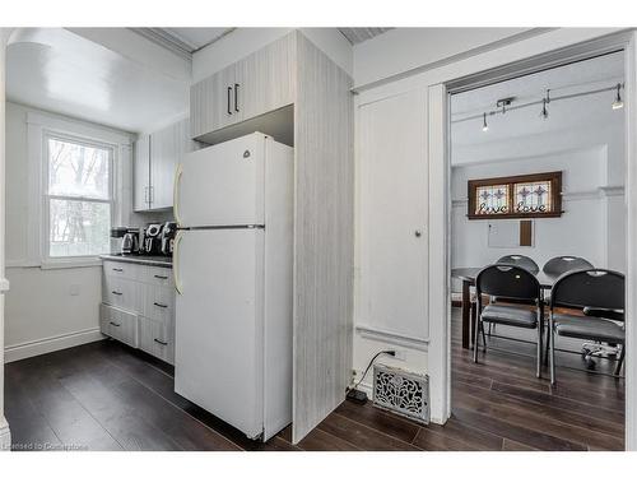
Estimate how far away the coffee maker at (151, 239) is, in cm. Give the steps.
Endpoints: (152, 223), (152, 255)
True size ≈ 33.9 cm
Size in pixels = 255 − 223 = 32 px
Focal length ≈ 290 px
Distance = focal length × true size / size in pixels = 290 × 33.9 / 32 = 307.2 cm
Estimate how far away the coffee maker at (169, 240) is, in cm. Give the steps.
Endpoints: (171, 221), (164, 254)
True size ≈ 34.7 cm
Size in pixels = √((171 − 164)² + (254 − 221)²) = 34 px
Distance = focal length × true size / size in pixels = 290 × 34.7 / 34 = 296.0 cm
